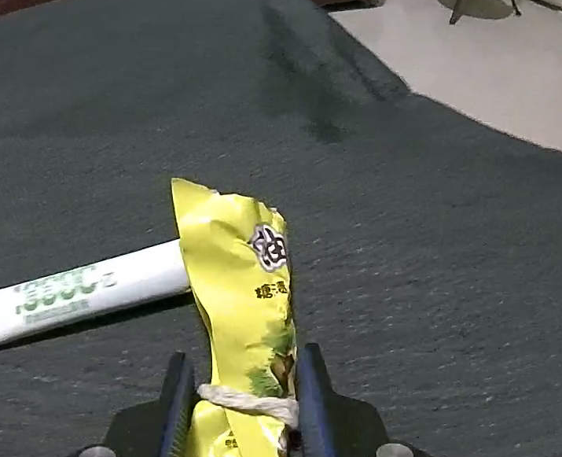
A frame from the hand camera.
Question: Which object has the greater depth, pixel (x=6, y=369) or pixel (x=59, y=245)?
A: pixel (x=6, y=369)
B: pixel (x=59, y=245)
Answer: B

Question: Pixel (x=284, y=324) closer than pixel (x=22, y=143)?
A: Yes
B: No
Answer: A

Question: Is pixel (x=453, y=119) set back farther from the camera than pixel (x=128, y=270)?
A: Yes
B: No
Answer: A

